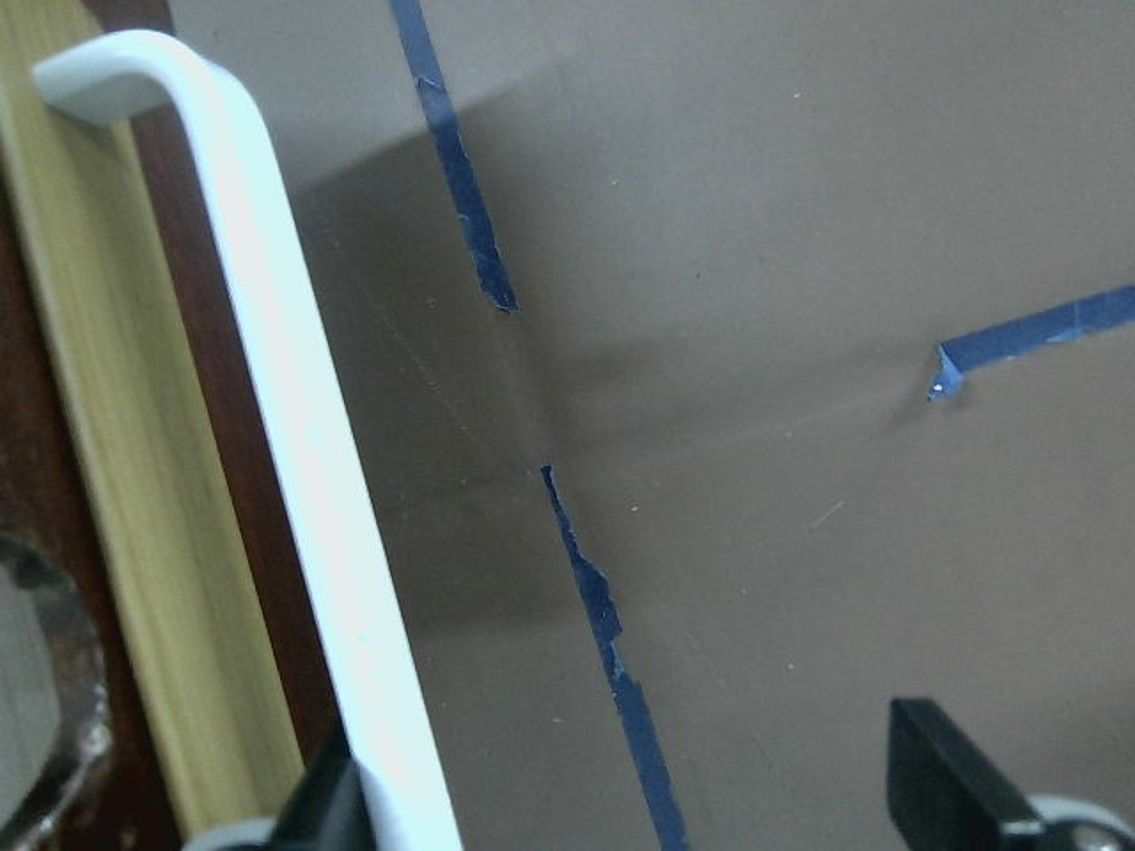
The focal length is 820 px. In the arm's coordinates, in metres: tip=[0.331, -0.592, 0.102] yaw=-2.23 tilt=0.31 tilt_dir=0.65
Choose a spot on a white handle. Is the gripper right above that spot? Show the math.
White handle: pixel (112, 78)
Going straight down, the gripper lands at: (707, 605)
Gap right in the image ≈ -0.091 m
Gap up in the image ≈ 0.126 m
Image right, in the arm's axes = (cos(yaw), sin(yaw)) = (cos(-2.23), sin(-2.23)) = (-0.612, -0.790)
Image up, in the arm's axes = (-sin(yaw), cos(yaw)) = (0.790, -0.612)
Move = gap right × image right + gap up × image up = -0.091 × (-0.612, -0.790) + 0.126 × (0.790, -0.612) = (0.155, -0.005) m
Goal = tip + move = (0.331, -0.592) + (0.155, -0.005) = (0.486, -0.597) m
Length of the move = √(0.155² + (-0.005)²) = 0.155 m
Lined up (within 0.02 m)? 0.155 ≥ 0.02, so no
